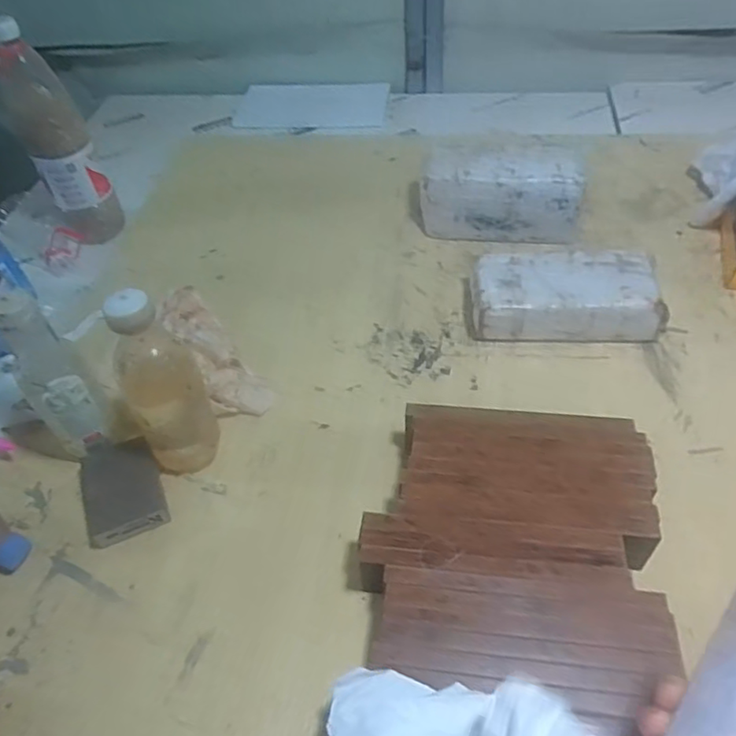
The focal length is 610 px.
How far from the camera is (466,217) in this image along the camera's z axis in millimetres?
841

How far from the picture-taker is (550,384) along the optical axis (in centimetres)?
68.7

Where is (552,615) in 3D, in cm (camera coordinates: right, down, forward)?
(14.1, 18.9, 46.8)

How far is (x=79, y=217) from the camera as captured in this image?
92.6 cm

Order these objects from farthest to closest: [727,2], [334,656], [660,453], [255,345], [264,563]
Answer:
1. [727,2]
2. [255,345]
3. [660,453]
4. [264,563]
5. [334,656]

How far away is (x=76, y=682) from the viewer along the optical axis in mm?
510

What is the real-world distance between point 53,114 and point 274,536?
2.050ft

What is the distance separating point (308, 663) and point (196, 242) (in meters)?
0.619

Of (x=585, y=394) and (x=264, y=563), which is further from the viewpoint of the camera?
(x=585, y=394)

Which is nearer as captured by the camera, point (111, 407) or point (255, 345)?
point (111, 407)

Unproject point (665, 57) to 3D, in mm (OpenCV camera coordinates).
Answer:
(549, -573, 1156)

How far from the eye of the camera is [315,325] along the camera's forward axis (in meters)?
0.773

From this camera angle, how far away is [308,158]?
1051 mm

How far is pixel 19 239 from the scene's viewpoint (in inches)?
36.91

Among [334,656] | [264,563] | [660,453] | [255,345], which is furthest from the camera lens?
[255,345]

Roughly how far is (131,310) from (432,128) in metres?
0.773

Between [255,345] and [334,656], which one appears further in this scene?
[255,345]

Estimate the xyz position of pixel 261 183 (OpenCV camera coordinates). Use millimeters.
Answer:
(-175, -302, 1009)

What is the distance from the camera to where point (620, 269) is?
71.8 cm

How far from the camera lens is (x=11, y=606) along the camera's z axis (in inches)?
21.58

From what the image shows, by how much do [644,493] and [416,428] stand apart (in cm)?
20.6

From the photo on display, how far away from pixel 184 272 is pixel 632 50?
0.932 m

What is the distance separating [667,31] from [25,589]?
1328 millimetres
